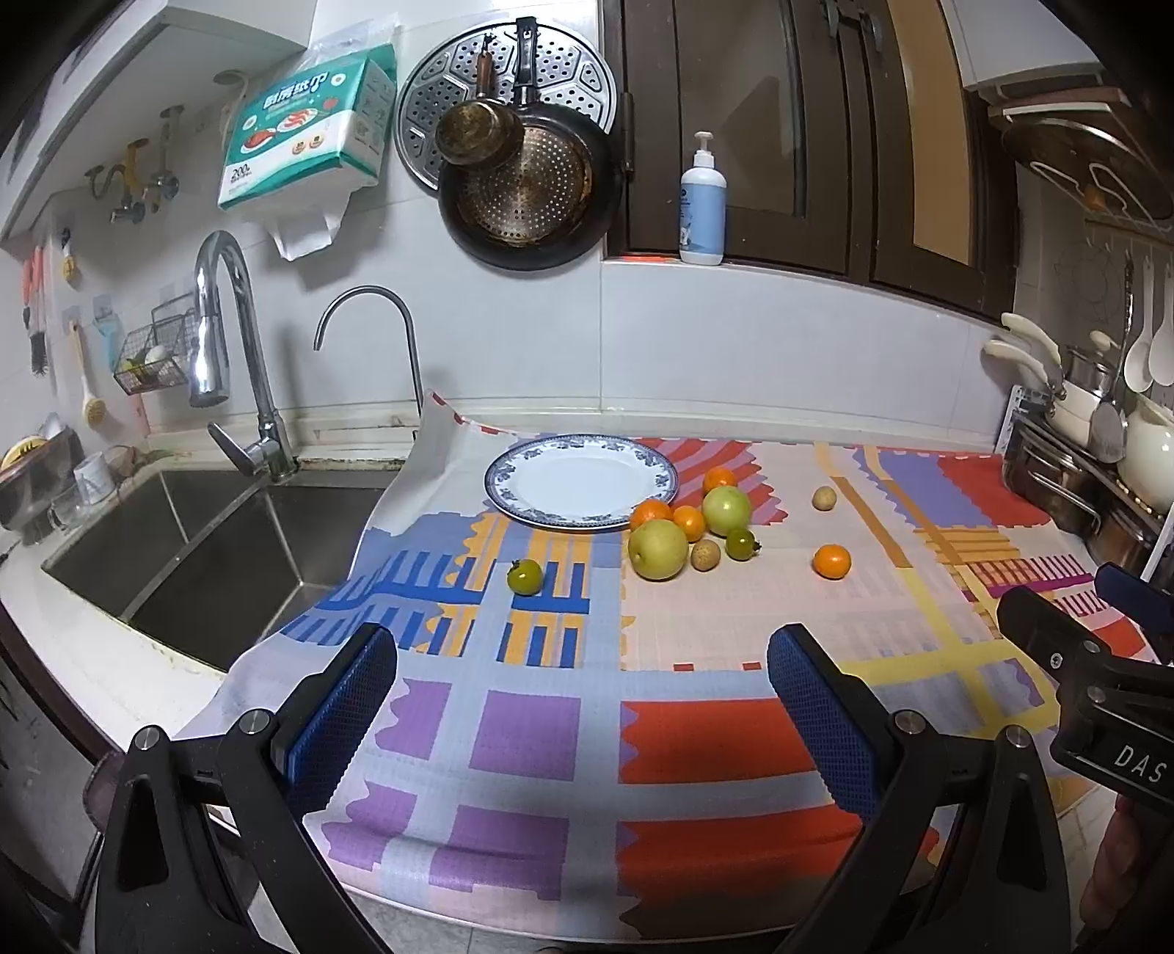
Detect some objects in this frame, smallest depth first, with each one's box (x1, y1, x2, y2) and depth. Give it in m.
1. chrome faucet: [188, 230, 299, 481]; 0.317 m
2. green tomato: [507, 559, 544, 597]; 0.352 m
3. orange tangerine: [812, 545, 851, 580]; 0.355 m
4. green apple: [628, 519, 689, 580]; 0.357 m
5. green tomato: [726, 528, 761, 561]; 0.384 m
6. orange tangerine: [630, 498, 672, 530]; 0.401 m
7. green apple: [702, 486, 753, 537]; 0.403 m
8. orange tangerine: [672, 505, 707, 543]; 0.408 m
9. black frying pan: [439, 17, 622, 271]; 0.439 m
10. white blue pump bottle: [679, 131, 726, 265]; 0.458 m
11. orange tangerine: [702, 467, 737, 495]; 0.465 m
12. blue white oval plate: [485, 434, 678, 531]; 0.521 m

